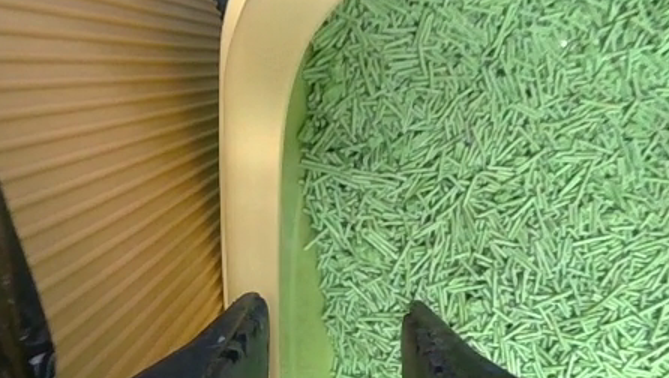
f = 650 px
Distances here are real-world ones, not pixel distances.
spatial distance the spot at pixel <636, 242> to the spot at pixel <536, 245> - 3.9 centimeters
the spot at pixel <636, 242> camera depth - 25.6 centimeters
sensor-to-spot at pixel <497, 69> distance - 25.8 centimeters
